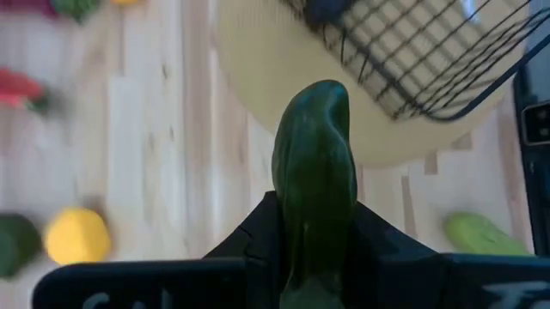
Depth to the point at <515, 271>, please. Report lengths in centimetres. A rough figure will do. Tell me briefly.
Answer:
The camera is separated from the point at <515, 271> by 4 cm.
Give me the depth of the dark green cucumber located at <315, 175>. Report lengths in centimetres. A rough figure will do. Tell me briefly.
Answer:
The depth of the dark green cucumber located at <315, 175> is 8 cm.
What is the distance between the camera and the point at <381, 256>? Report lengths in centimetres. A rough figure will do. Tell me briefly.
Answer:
Looking through the camera, the point at <381, 256> is about 6 cm away.
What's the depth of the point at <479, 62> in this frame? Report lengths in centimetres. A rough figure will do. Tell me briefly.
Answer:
The point at <479, 62> has a depth from the camera of 33 cm.
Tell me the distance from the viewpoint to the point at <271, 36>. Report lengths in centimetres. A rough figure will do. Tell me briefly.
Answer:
In this image, the depth of the point at <271, 36> is roughly 35 cm.
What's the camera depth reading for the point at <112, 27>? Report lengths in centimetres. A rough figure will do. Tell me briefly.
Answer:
The depth of the point at <112, 27> is 36 cm.
